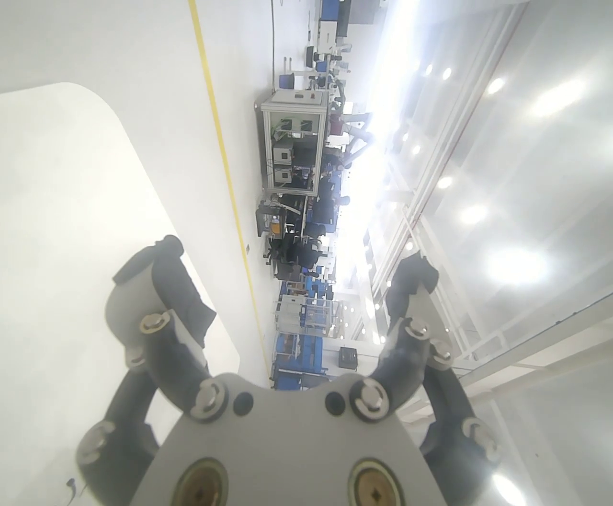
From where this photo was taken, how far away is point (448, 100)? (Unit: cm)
565.0 cm

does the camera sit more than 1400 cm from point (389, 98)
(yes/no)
No

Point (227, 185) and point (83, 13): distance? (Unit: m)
1.340 m

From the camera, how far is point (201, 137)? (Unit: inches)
63.0 in

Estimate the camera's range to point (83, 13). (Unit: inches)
31.1 in

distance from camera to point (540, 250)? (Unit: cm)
380.1 cm

